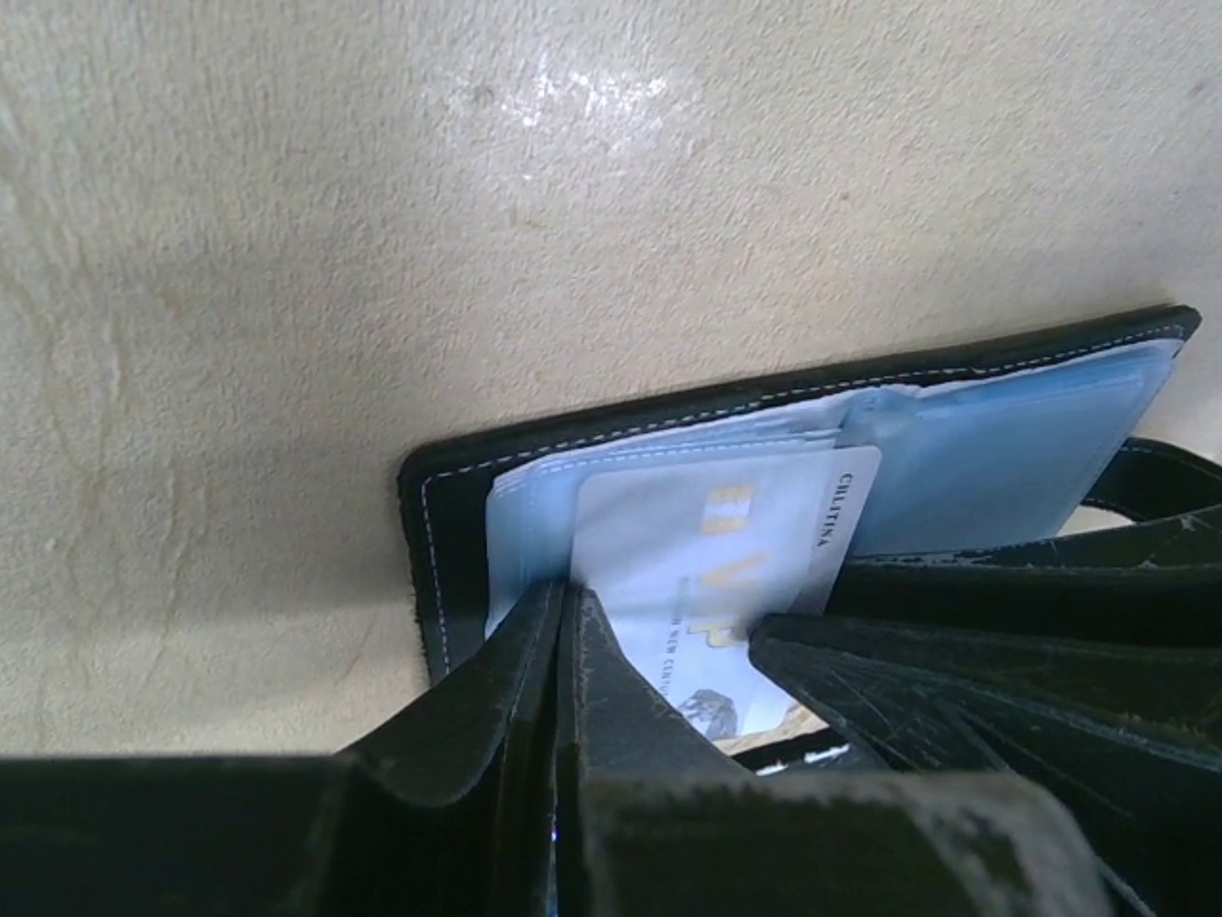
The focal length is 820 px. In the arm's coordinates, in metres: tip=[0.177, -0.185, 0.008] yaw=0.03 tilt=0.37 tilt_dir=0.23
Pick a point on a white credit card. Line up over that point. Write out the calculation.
White credit card: pixel (709, 539)
Where the gripper would land: (552, 576)
Error right in the image ≈ 0.027 m
Error up in the image ≈ 0.009 m
Image right, in the arm's axes = (cos(yaw), sin(yaw)) = (cos(0.03), sin(0.03)) = (1.000, 0.030)
Image up, in the arm's axes = (-sin(yaw), cos(yaw)) = (-0.030, 1.000)
Move = error right · image right + error up · image up = 0.027 · (1.000, 0.030) + 0.009 · (-0.030, 1.000) = (0.027, 0.010) m
Target = tip + move = (0.177, -0.185) + (0.027, 0.010) = (0.204, -0.175) m
Length of the move = √(0.027² + 0.010²) = 0.029 m
Already lined up (within 0.02 m)? 0.029 ≥ 0.02, so no
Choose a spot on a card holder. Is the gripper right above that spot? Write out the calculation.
Card holder: pixel (449, 472)
Where the gripper would land: (552, 576)
Error right in the image ≈ -0.016 m
Error up in the image ≈ 0.037 m
Image right, in the arm's axes = (cos(yaw), sin(yaw)) = (cos(0.03), sin(0.03)) = (1.000, 0.030)
Image up, in the arm's axes = (-sin(yaw), cos(yaw)) = (-0.030, 1.000)
Move = error right · image right + error up · image up = -0.016 · (1.000, 0.030) + 0.037 · (-0.030, 1.000) = (-0.017, 0.037) m
Target = tip + move = (0.177, -0.185) + (-0.017, 0.037) = (0.160, -0.148) m
Length of the move = √((-0.017)² + 0.037²) = 0.041 m
Lined up (within 0.02 m)? 0.041 ≥ 0.02, so no
